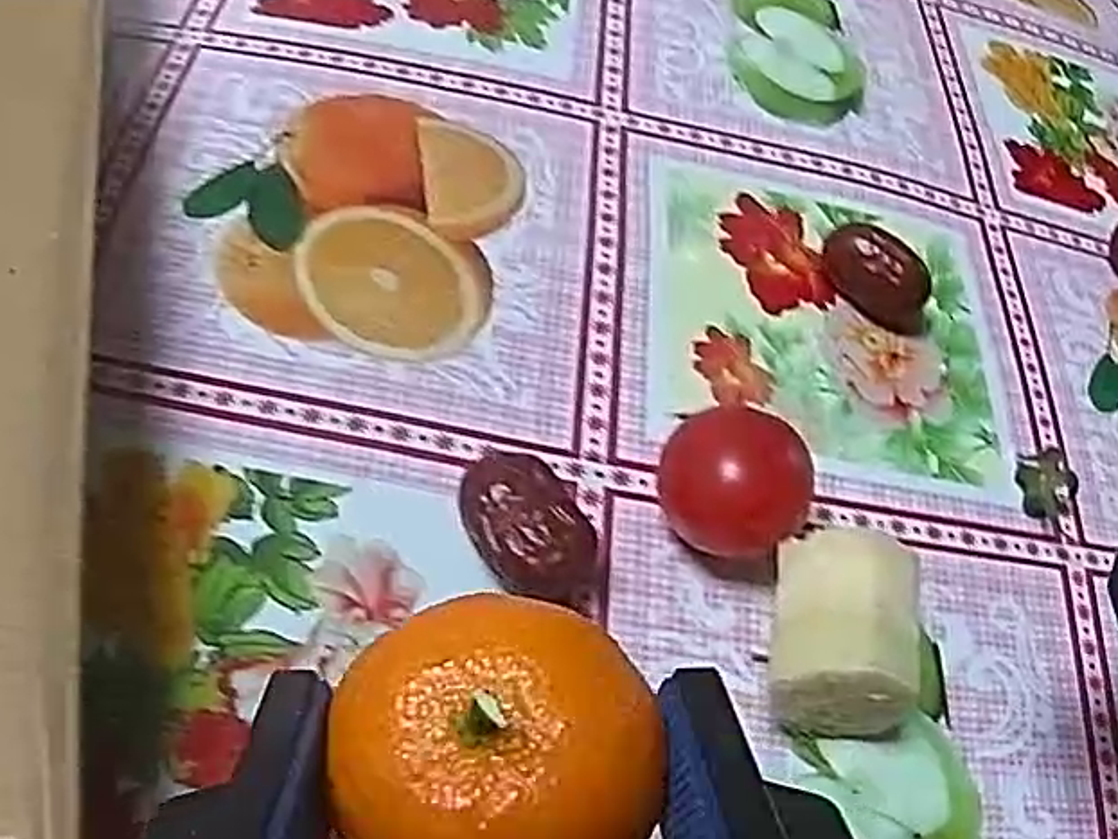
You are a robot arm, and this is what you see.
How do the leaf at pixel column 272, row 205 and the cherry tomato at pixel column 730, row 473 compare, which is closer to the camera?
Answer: The cherry tomato
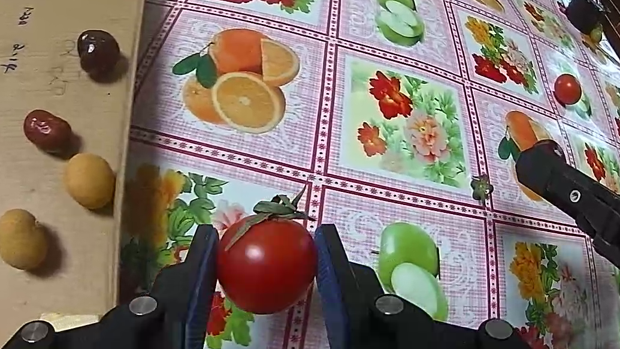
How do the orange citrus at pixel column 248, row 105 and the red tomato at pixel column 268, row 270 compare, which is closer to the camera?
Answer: The red tomato
